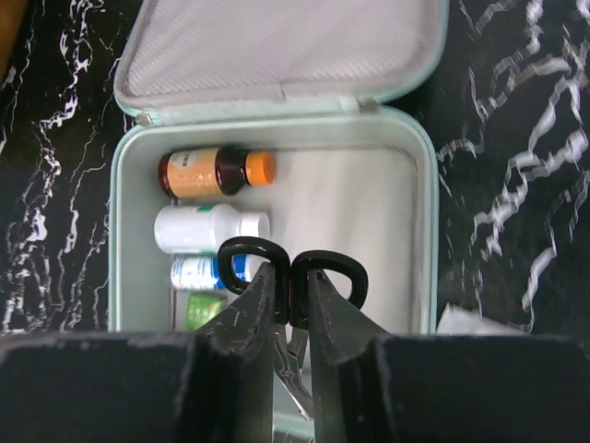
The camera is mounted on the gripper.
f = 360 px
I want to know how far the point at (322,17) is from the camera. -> 259 millimeters
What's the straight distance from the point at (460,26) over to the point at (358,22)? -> 106 millimeters
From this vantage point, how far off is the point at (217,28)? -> 286 millimeters
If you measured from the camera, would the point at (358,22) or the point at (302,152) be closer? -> the point at (358,22)
